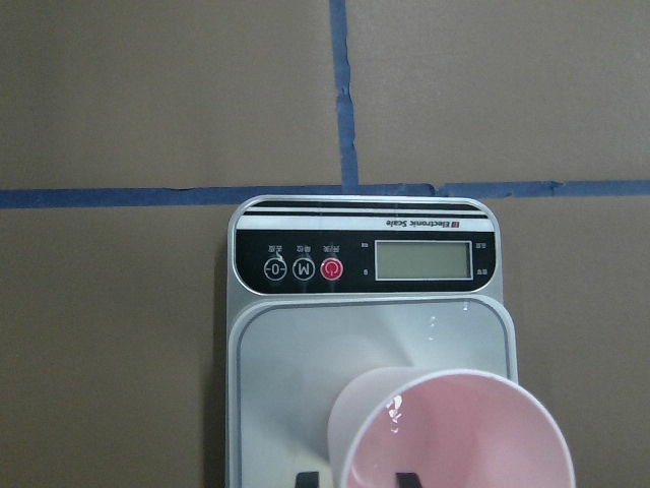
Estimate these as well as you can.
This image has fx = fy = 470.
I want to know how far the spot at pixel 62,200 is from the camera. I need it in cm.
25.2 cm or so.

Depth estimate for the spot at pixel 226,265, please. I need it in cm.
Estimated at 26.0 cm.

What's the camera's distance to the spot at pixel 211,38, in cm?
Somewhere near 27.2 cm.

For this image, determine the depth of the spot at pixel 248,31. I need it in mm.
It's about 276 mm away.

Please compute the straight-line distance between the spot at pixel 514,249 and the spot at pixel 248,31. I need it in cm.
Just about 20.4 cm.

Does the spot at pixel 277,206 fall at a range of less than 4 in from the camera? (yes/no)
No.

